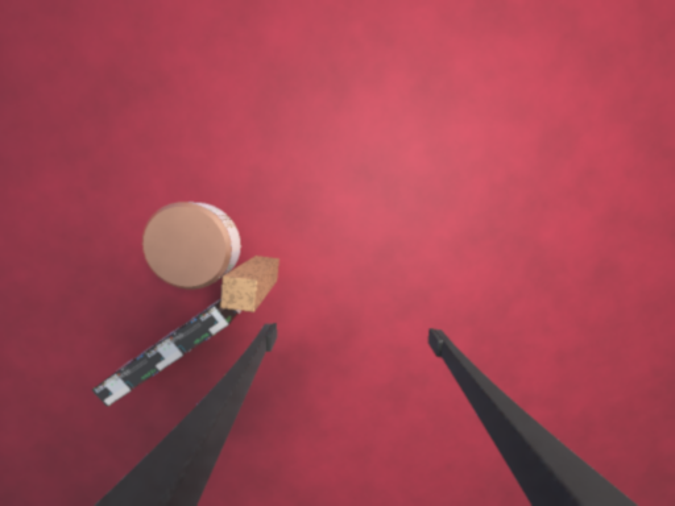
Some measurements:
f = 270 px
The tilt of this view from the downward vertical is 9 degrees.
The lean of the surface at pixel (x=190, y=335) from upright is 89 degrees.
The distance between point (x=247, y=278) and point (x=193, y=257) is 8.9 centimeters.
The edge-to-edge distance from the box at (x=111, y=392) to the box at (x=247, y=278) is 2.9 centimeters.
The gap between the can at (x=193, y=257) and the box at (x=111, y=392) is 1.9 centimeters.
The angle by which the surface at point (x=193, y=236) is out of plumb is 90 degrees.
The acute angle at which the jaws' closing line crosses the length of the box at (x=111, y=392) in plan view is 36 degrees.
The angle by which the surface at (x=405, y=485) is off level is 0 degrees.
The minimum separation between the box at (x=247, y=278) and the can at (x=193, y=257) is 1.6 centimeters.
